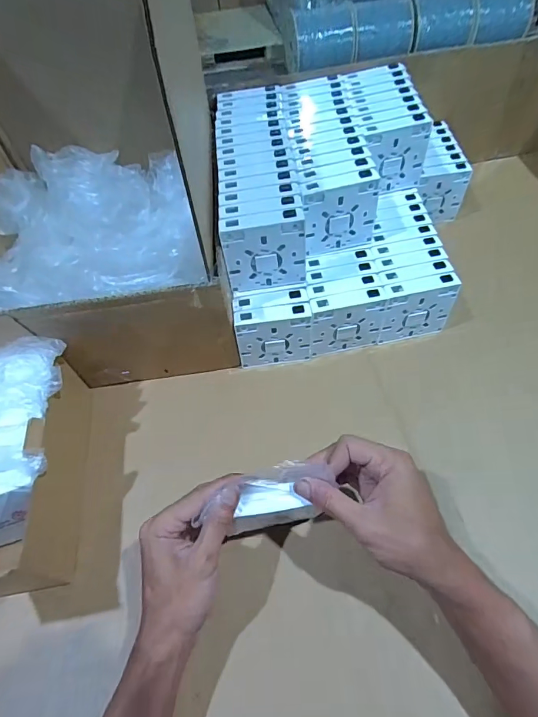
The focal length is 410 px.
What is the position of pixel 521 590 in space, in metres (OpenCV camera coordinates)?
(0.231, 0.212, 0.376)

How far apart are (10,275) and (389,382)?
1.450ft

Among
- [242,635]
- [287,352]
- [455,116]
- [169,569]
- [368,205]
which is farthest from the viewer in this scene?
[455,116]

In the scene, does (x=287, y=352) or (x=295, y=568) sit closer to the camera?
(x=295, y=568)

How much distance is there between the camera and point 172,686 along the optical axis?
0.297 meters

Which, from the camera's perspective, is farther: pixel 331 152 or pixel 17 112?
pixel 17 112

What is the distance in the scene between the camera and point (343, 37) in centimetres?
229.6

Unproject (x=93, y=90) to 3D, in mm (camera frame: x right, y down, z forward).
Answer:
(-219, -335, 514)

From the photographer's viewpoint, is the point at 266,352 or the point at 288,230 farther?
the point at 266,352

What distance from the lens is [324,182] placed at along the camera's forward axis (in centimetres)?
43.6

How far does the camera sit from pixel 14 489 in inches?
13.80

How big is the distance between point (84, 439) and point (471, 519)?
0.420 meters

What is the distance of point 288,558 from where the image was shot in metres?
0.393

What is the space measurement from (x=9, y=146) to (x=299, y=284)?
42.6 centimetres

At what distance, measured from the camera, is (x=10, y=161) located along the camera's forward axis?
552 mm

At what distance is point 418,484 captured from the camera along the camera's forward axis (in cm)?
31.2

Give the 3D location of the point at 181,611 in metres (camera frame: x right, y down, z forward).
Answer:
(-0.064, 0.183, 0.298)

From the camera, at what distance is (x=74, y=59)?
48.6cm

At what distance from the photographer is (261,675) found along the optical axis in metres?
0.343

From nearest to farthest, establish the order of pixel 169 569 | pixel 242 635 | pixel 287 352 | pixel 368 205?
pixel 169 569
pixel 242 635
pixel 368 205
pixel 287 352

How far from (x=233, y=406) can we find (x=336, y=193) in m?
0.264

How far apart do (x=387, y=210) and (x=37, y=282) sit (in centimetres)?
42.8

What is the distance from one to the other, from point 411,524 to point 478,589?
6.1 cm
